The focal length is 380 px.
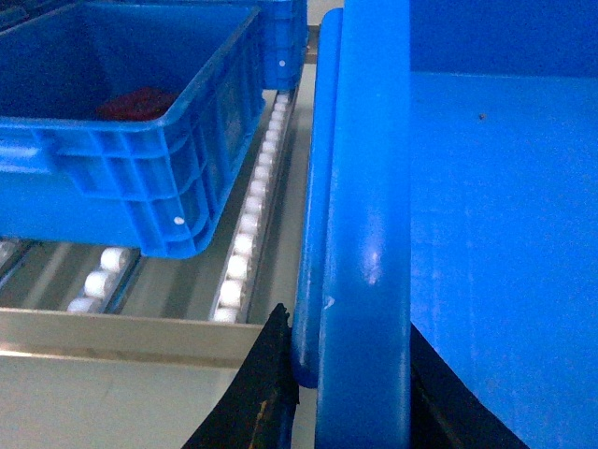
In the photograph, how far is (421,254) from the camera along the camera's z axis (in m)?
0.237

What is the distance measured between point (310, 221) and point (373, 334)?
0.031 meters

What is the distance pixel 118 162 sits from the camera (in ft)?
1.092

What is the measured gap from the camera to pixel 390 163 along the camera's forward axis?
0.075 metres

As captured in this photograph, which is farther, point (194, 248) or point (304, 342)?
point (194, 248)

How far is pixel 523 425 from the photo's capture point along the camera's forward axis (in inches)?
7.48

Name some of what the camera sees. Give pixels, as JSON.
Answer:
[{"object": "shelf", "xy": [121, 328]}]

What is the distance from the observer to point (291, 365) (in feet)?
0.268

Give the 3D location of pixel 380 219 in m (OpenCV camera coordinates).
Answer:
(0.014, -0.003, 0.072)

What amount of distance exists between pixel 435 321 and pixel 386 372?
0.554 feet

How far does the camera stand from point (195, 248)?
418 millimetres

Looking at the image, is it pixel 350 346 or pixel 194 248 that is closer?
pixel 350 346

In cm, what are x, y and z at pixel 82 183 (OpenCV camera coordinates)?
(-21.2, -4.6, 34.9)

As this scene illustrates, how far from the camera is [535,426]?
19.0 centimetres

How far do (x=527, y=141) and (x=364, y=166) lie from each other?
24.5cm

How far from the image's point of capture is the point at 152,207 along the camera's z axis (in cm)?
36.5

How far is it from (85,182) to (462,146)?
32.9cm

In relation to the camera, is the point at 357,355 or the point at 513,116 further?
the point at 513,116
